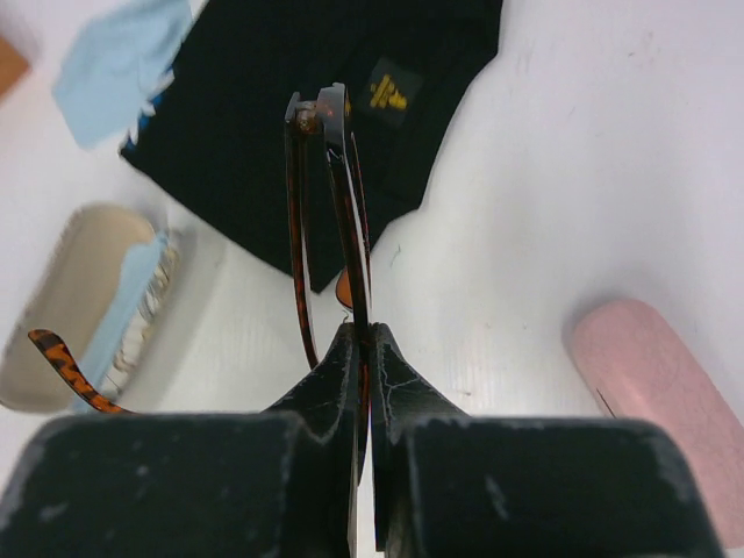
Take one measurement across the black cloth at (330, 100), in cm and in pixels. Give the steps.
Actual size ≈ 21.4 cm
Endpoints: (196, 22), (433, 160)
Size in pixels = √((433 - 196)² + (160 - 22)²) = 274 px
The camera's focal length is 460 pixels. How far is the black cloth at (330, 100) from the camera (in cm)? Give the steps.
Distance = focal length × actual size / size in pixels = 460 × 21.4 / 274 = 35.9 cm
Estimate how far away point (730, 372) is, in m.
0.30
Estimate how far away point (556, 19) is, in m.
0.35
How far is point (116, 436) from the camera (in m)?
0.03
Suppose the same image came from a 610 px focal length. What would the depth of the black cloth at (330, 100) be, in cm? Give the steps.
Distance = focal length × actual size / size in pixels = 610 × 21.4 / 274 = 47.6 cm
